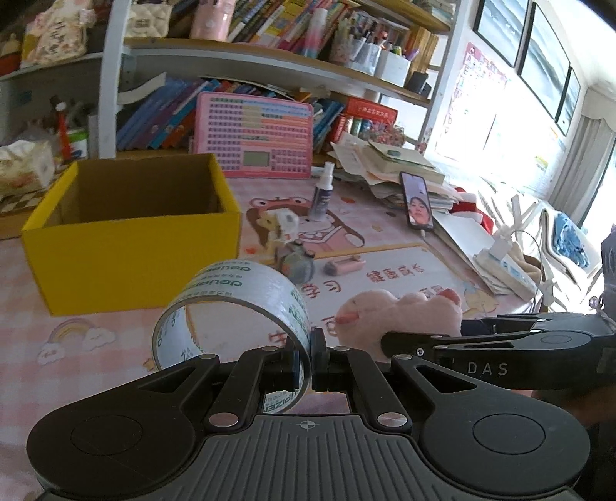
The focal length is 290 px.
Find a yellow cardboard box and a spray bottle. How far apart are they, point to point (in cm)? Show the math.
Yellow cardboard box: at (120, 234), depth: about 22.1 cm
Spray bottle: at (323, 188), depth: about 52.6 cm
Difference in the image plane: about 23.1 cm
Depth difference = 52.6 - 22.1 = 30.5 cm
Total distance = sqrt(difference in the image plane^2 + depth difference^2) = sqrt(23.1^2 + 30.5^2) = 38.3 cm
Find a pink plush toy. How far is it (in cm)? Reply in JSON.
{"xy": [369, 315], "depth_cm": 21.1}
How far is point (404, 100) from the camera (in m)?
0.87
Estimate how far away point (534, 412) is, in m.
0.05
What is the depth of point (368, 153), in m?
0.75
